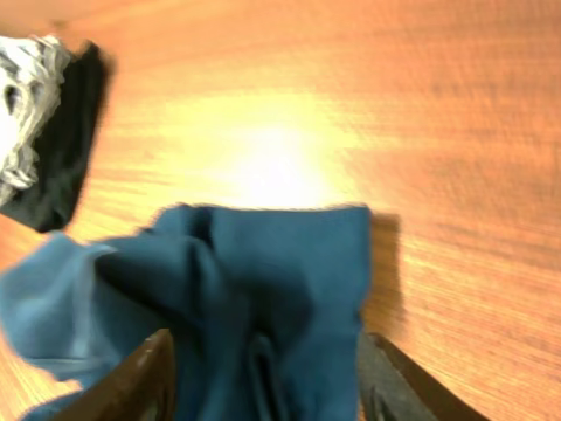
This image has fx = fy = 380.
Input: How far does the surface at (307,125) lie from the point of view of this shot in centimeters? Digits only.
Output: 29.8
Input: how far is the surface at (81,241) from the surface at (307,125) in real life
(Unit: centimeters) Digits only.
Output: 33.0
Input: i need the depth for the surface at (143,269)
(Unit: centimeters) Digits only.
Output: 22.1
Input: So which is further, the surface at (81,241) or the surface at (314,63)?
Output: surface at (81,241)
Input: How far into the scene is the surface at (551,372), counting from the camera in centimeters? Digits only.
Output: 18.5
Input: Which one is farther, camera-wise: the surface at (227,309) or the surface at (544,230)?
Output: surface at (227,309)
